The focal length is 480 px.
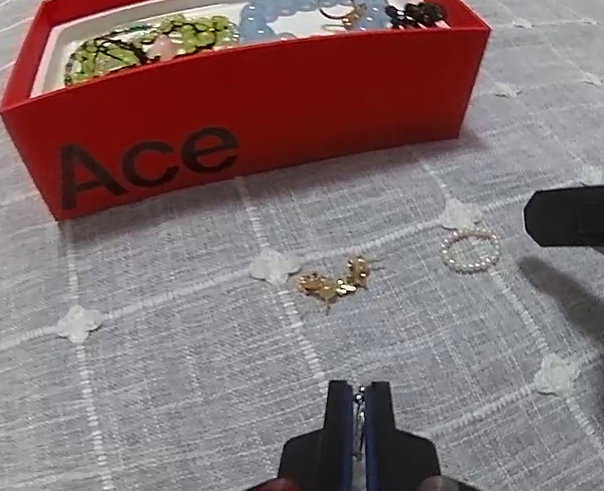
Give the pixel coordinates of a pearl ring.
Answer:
(468, 250)

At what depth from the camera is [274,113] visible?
168 millimetres

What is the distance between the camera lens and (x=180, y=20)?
0.186 m

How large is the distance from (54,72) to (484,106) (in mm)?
195

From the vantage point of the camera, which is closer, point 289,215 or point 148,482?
point 148,482

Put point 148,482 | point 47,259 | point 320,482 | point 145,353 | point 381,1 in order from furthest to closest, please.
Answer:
point 381,1 → point 47,259 → point 145,353 → point 148,482 → point 320,482

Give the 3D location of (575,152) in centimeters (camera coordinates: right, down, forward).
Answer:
(12.6, -4.6, 19.5)

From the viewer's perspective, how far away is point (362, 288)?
6.21 inches

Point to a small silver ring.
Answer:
(359, 419)

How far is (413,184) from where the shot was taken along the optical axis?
183 mm

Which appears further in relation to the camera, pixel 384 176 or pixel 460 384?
pixel 384 176

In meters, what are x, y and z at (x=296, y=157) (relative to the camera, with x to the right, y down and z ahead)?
(-0.002, -0.035, 0.188)

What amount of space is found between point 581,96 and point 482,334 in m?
0.170

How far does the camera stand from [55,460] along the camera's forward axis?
0.121 metres

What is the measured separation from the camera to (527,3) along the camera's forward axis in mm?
300

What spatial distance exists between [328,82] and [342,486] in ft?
0.432

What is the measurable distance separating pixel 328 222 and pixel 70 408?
0.110m

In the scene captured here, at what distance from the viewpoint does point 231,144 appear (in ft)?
0.571

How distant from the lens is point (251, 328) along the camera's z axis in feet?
0.489
